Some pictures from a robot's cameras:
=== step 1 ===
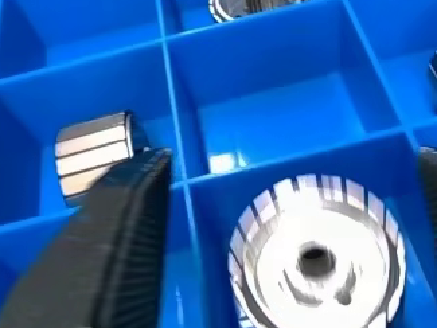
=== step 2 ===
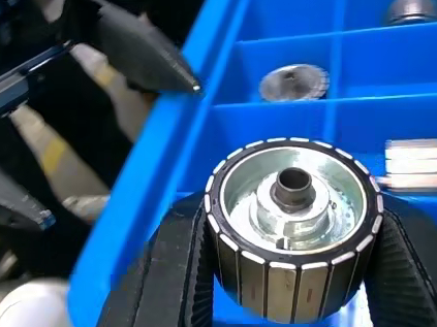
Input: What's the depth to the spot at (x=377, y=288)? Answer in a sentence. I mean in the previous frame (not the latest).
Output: Along the camera's viewing axis, the spot at (x=377, y=288) is 4.6 inches out.
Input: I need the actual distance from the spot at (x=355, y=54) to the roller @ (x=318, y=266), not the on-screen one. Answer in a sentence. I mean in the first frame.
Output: The roller @ (x=318, y=266) lies at a distance from the spot at (x=355, y=54) of about 2.7 inches.
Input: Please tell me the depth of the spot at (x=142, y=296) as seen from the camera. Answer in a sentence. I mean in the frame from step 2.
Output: Measured from the camera, the spot at (x=142, y=296) is 2.5 inches away.
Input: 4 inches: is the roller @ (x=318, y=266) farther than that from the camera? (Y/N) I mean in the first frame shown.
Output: Y.
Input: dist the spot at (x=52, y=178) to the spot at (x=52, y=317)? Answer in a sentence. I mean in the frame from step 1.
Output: The spot at (x=52, y=317) lies at a distance from the spot at (x=52, y=178) of about 4.5 inches.
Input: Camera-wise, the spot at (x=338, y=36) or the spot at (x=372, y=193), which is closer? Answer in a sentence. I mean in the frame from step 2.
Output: Of the spot at (x=338, y=36) and the spot at (x=372, y=193), the one in front from the camera's view is the spot at (x=372, y=193).
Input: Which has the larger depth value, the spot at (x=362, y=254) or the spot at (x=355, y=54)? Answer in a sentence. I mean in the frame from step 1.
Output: Checking the spot at (x=362, y=254) against the spot at (x=355, y=54), the farther from the camera turns out to be the spot at (x=355, y=54).
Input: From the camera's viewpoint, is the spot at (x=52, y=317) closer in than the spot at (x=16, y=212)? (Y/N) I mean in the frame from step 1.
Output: Y.
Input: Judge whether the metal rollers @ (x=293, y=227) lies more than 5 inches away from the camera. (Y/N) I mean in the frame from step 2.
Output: N.
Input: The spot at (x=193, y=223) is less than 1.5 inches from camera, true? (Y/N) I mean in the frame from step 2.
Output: N.
